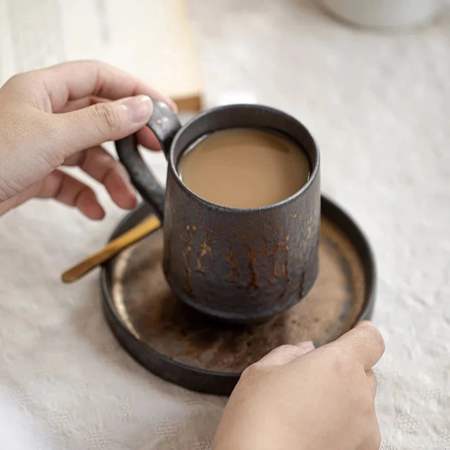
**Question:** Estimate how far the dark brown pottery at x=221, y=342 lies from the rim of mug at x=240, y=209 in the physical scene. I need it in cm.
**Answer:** About 10.3 centimeters.

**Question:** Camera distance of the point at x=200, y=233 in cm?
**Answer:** About 48.0 centimeters.

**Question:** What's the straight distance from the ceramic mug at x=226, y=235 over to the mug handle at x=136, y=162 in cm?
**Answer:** About 8.1 centimeters.

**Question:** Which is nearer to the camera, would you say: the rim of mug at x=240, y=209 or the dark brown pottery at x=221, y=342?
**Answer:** The rim of mug.

